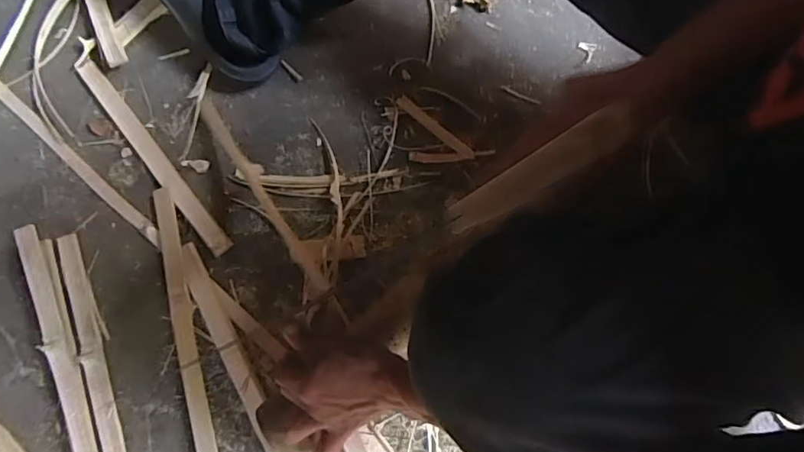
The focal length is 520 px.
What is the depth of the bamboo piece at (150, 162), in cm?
60.4
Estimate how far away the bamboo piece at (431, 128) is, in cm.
59.7
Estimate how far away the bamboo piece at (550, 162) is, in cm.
33.4
